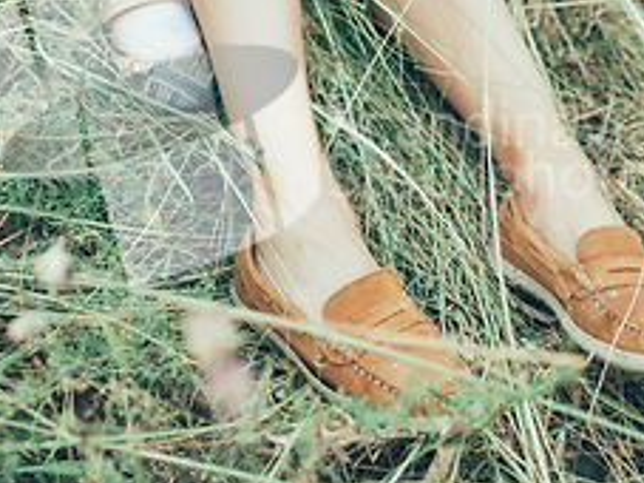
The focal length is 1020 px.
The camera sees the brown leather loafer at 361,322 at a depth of 940 millimetres.
